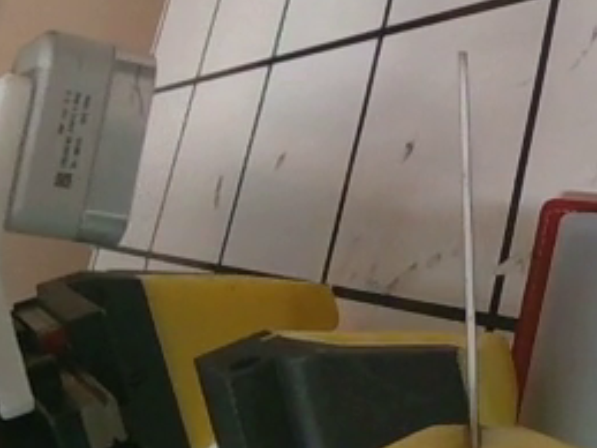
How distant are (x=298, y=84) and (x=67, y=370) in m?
0.215

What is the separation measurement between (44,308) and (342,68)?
0.548 ft

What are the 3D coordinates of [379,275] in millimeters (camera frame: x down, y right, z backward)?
(17, 28, -309)

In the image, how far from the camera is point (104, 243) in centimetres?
20.2

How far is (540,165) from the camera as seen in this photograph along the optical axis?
248 mm

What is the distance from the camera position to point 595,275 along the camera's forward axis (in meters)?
0.212

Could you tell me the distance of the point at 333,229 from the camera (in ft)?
1.129

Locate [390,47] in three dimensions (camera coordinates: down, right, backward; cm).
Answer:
(-6.6, 3.5, -34.0)

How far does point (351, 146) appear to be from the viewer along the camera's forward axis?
0.346m

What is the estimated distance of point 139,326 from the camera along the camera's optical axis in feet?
0.890

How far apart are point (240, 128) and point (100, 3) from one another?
27.3 cm

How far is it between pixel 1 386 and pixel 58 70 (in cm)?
6.5

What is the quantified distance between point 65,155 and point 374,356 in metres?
0.075

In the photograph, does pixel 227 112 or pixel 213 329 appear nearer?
pixel 213 329

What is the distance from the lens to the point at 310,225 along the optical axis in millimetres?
362

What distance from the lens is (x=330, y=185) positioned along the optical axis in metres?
0.354

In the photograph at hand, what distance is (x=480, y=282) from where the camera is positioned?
260 mm

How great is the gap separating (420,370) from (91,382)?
72 millimetres

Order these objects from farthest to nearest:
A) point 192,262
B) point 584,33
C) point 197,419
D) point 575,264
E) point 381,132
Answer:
point 192,262 > point 381,132 > point 197,419 > point 584,33 > point 575,264

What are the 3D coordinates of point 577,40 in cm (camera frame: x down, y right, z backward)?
(-5.2, 7.8, -24.6)

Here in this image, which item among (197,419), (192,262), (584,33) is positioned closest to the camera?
(584,33)

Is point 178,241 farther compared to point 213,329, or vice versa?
point 178,241

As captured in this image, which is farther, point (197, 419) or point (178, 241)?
point (178, 241)
